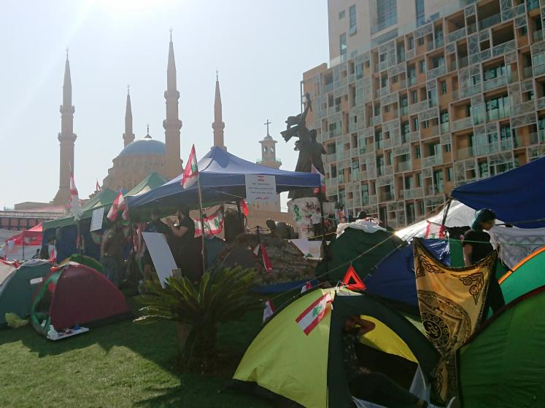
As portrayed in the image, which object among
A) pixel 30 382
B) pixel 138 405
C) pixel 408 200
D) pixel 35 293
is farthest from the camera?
pixel 408 200

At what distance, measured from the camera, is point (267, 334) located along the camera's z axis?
525 centimetres

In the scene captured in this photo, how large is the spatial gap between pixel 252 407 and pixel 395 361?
5.84 ft

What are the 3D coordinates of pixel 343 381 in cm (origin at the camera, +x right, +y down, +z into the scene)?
(62, 158, 444)

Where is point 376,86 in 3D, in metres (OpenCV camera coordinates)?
(9.10, -10.40, 44.45)

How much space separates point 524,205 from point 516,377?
5.54m

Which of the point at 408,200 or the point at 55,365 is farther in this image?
the point at 408,200

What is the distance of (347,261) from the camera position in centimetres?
934

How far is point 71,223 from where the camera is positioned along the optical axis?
16122mm

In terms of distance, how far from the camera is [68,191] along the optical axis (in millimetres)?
54959

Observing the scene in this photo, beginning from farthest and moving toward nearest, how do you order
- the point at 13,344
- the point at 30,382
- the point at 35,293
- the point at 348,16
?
the point at 348,16
the point at 35,293
the point at 13,344
the point at 30,382

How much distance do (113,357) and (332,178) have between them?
42.0 metres

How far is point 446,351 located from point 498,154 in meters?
33.8

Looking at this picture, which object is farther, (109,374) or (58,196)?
(58,196)

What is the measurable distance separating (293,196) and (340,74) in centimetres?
3361

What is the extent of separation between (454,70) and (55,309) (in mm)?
36863

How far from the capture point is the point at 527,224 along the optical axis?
30.4 feet

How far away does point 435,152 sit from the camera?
39.8 m

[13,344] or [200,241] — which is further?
[200,241]

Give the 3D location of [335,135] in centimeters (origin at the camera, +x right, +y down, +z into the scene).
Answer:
(595, -657, 4764)

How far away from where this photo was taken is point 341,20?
5138 cm

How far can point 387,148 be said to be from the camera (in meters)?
42.8

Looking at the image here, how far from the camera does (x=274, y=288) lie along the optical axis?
9.39 meters
